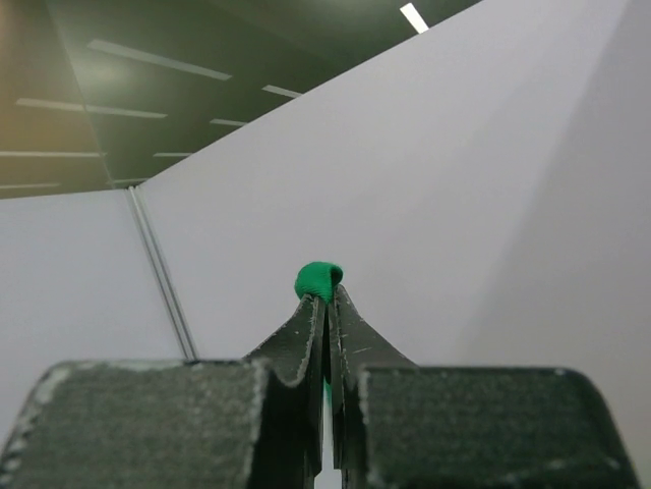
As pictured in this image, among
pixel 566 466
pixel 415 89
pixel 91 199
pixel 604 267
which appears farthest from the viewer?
pixel 91 199

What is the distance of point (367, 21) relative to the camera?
213.2 cm

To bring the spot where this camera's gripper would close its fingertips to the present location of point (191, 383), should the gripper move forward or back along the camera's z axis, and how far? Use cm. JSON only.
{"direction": "back", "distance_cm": 11.6}

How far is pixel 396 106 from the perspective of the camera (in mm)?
743

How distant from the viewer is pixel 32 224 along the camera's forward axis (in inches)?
34.07

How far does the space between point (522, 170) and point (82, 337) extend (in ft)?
3.22

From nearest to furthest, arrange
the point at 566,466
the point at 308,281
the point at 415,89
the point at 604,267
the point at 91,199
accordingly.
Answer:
the point at 566,466 < the point at 308,281 < the point at 604,267 < the point at 415,89 < the point at 91,199

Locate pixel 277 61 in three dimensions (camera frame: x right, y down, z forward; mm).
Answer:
(-293, -1024, 2189)

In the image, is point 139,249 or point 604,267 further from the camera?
point 139,249

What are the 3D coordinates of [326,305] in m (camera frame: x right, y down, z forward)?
(-0.001, 0.017, 0.121)

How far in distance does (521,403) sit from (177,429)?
0.091 ft

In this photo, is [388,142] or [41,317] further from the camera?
[41,317]

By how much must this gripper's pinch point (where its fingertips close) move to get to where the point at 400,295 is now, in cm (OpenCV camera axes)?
(14.4, 8.3, 66.5)

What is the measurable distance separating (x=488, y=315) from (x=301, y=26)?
1.79 meters

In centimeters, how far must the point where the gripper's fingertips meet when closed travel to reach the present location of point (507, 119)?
64.4

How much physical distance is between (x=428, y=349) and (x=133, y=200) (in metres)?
0.85

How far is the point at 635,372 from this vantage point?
25.93 inches

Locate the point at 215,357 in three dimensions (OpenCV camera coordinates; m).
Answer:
(-0.316, 0.301, 1.089)

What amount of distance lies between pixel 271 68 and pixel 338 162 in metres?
1.68

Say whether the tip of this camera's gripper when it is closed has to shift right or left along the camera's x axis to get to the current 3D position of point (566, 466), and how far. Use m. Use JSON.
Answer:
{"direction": "right", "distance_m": 0.019}

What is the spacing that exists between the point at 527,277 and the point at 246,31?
5.696 ft

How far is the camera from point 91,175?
2734 millimetres

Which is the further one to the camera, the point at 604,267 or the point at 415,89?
the point at 415,89

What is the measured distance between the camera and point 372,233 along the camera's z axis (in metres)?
0.81

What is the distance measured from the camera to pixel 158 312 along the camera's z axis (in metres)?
1.06

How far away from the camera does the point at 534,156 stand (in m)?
0.66

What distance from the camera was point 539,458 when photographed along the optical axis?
0.03m
